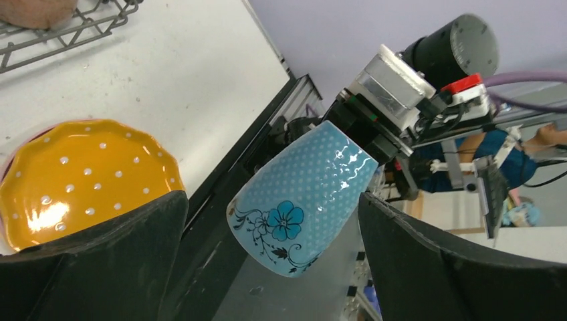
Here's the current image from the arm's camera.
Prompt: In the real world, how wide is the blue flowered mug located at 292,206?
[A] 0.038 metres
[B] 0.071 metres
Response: [B] 0.071 metres

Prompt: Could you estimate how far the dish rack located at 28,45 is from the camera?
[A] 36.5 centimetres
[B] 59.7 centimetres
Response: [A] 36.5 centimetres

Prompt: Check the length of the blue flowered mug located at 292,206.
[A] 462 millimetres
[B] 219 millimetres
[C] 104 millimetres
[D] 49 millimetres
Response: [C] 104 millimetres

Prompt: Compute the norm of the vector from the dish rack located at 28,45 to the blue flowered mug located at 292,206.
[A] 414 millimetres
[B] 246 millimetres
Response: [A] 414 millimetres

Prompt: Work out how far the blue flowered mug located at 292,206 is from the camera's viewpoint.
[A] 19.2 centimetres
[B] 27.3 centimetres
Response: [A] 19.2 centimetres

